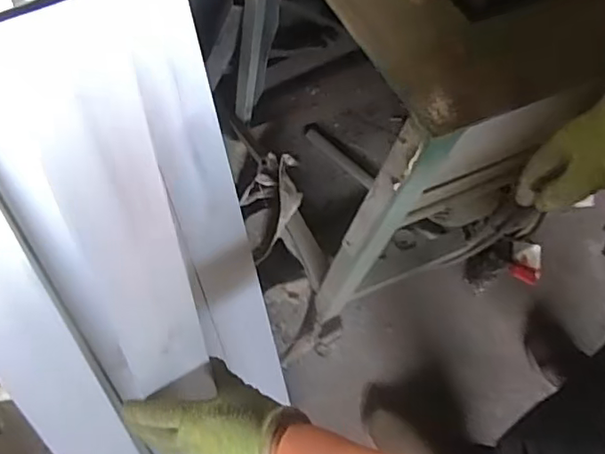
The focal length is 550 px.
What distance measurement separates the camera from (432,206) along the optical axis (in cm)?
98.9

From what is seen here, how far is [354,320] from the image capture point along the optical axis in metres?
1.310

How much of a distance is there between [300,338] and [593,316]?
63.6 cm

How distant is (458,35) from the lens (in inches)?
29.36

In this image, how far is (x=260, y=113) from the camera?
148.4 centimetres

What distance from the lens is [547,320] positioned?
1.383 m

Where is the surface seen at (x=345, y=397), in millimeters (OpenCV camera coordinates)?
(73, 350, 1239)

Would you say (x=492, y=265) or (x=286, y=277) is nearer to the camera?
(x=286, y=277)

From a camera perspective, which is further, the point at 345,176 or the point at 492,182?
the point at 345,176

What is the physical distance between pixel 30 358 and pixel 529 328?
114.3 centimetres

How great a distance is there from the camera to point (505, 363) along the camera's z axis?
1.339m

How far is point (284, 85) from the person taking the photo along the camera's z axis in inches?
59.76

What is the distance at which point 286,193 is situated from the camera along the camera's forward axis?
123.2cm

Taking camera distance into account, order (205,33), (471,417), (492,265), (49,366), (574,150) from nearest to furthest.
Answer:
1. (49,366)
2. (574,150)
3. (205,33)
4. (471,417)
5. (492,265)

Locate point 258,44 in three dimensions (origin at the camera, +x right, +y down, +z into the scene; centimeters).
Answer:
(-9.4, -37.2, 110.0)

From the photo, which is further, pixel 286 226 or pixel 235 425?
pixel 286 226

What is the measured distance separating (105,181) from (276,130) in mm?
1041

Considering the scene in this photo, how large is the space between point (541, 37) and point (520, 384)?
802 millimetres

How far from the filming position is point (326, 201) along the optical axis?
53.95 inches

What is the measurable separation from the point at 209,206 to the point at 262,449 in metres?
0.264

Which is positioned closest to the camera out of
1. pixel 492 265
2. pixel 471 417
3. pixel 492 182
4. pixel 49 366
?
pixel 49 366

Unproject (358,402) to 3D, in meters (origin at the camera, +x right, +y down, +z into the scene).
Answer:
(0.099, 0.357, 1.235)

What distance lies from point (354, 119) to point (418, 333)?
1.859 feet
